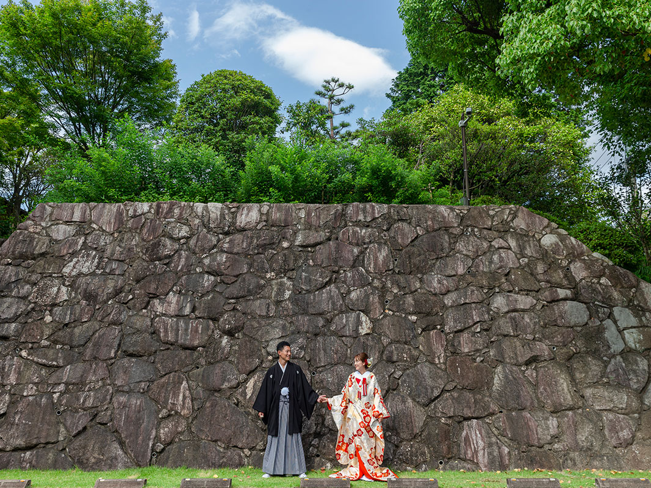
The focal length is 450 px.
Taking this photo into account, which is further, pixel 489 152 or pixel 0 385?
pixel 489 152

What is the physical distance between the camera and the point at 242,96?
1550 centimetres

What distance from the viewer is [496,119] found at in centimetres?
1589

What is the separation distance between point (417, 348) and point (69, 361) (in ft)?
14.5

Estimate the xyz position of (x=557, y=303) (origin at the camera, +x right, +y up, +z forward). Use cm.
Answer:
(310, -79, 601)

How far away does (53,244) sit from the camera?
615 cm

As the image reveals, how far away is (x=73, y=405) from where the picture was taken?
215 inches

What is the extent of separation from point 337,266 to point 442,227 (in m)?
1.63

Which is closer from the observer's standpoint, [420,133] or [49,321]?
[49,321]

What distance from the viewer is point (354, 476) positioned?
4.87 metres

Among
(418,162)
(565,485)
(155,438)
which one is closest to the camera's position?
(565,485)

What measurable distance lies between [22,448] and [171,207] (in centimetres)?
344

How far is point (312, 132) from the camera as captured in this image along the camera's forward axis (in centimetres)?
1675

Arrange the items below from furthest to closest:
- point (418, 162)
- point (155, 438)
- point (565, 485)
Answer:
point (418, 162) > point (155, 438) > point (565, 485)

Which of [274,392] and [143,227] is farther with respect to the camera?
[143,227]

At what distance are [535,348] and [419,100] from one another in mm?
16519

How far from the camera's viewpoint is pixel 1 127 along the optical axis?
11.0 m

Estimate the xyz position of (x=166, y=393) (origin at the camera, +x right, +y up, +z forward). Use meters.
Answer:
(-1.97, -1.86, 5.54)

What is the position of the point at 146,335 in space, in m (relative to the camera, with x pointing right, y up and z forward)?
(-2.31, -1.18, 5.79)

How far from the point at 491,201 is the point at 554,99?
2.63 meters

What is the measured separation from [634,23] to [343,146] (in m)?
4.57

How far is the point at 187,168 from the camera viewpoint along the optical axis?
7.49 meters

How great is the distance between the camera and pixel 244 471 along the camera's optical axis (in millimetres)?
5135
